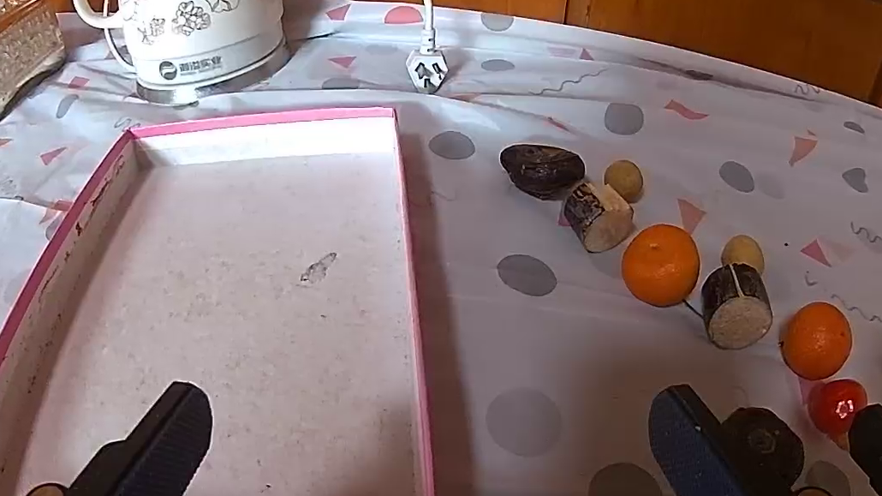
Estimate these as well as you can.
Which way the dark round wrinkled fruit near <545, 172> moves to reach the shallow pink-rimmed rectangular tray near <235, 257>, left or right in the image: left.
Toward the dark round wrinkled fruit near <545, 172>, the shallow pink-rimmed rectangular tray near <235, 257> must move in the image in this vertical direction: up.
